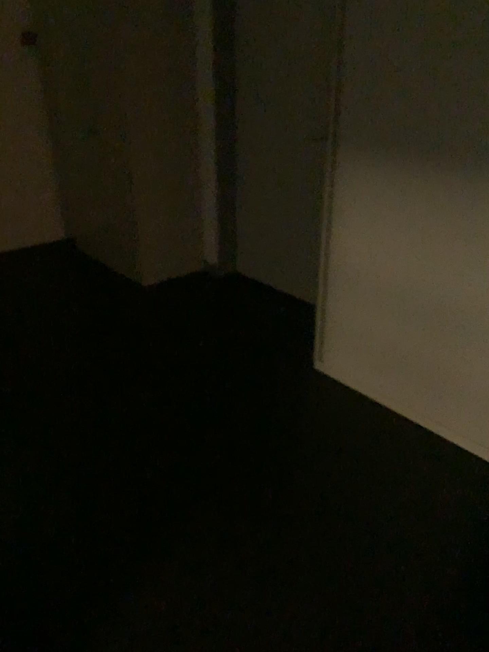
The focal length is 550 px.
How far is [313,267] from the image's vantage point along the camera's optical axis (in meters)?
3.34

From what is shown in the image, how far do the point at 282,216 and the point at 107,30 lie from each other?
146 cm

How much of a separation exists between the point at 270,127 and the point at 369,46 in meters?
1.31

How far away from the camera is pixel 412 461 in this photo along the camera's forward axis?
2.11 m

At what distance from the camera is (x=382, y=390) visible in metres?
2.42

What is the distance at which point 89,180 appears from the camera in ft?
12.7

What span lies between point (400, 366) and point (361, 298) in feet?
1.10

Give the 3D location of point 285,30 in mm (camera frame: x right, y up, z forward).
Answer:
(225, 1550, 2951)

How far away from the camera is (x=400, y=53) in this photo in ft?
6.26

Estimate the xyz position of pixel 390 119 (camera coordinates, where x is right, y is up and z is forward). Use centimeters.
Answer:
(53, 73, 201)

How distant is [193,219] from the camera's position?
3795 mm

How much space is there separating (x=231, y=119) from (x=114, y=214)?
3.29ft

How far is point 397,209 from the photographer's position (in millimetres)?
2094

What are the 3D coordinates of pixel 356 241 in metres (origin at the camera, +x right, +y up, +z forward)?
(0.47, 0.32, 2.31)

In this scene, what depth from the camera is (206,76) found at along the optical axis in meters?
3.38

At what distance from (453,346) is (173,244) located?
2216 mm

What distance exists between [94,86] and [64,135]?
726 millimetres

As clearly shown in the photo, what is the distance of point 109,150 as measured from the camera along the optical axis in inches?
139
